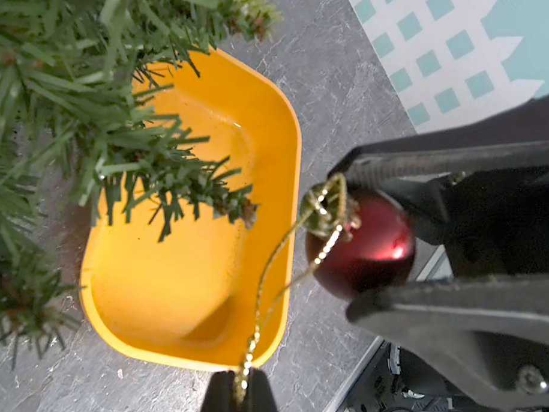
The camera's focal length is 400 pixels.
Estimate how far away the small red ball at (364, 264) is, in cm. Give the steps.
Actual size ≈ 2.5 cm
Edges: (349, 300), (393, 201)
Size in pixels = √((393 − 349)² + (300 − 201)²) = 108 px
Distance = focal length × actual size / size in pixels = 400 × 2.5 / 108 = 9.3 cm
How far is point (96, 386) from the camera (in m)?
0.297
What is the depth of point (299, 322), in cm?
41.6
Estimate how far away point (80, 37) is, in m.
0.104
